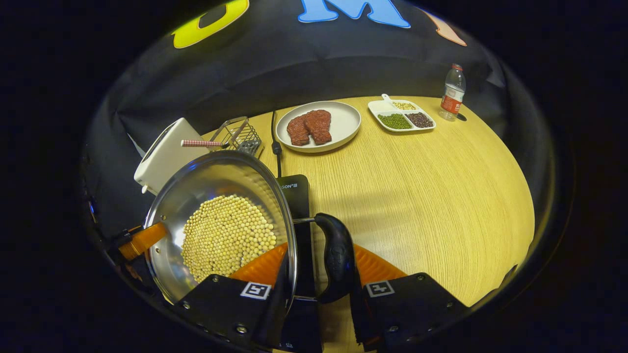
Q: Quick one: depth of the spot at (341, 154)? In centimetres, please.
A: 31.1 centimetres.
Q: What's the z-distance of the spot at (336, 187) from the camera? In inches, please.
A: 10.6 inches.
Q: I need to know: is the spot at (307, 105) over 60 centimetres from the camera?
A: No.
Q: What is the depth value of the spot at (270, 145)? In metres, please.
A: 0.363 metres.
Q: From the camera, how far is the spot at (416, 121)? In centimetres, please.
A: 30.8 centimetres.
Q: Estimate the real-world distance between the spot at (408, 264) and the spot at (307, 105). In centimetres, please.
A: 47.3 centimetres.
